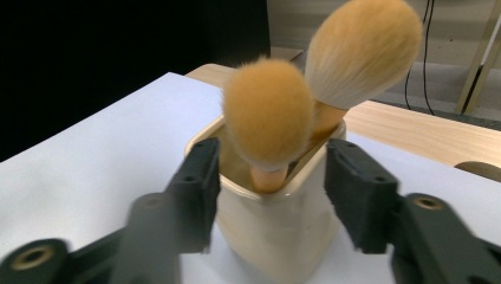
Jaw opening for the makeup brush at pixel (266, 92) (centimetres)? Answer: 2.8 centimetres.
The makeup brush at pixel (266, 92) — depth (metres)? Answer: 0.076 metres.
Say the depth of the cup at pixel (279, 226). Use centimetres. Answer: 13.3 centimetres.
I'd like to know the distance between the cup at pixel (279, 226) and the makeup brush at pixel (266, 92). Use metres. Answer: 0.082 metres.
